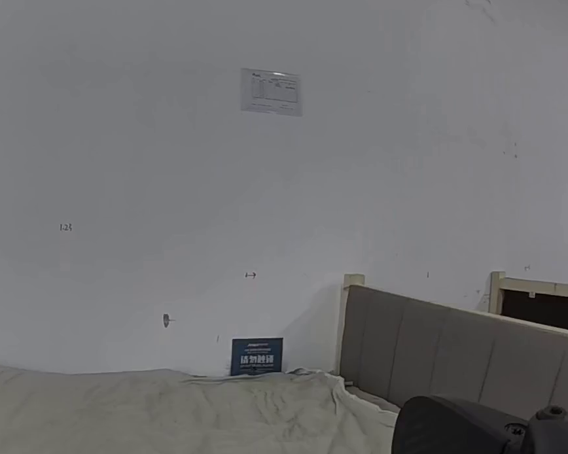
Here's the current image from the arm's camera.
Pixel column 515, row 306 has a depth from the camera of 148.6 centimeters.
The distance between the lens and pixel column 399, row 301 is 93.2 centimeters.
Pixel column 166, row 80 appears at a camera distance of 113.5 centimeters.
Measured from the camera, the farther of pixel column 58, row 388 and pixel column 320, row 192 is pixel column 320, row 192.
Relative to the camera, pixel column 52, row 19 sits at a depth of 99.9 centimeters.
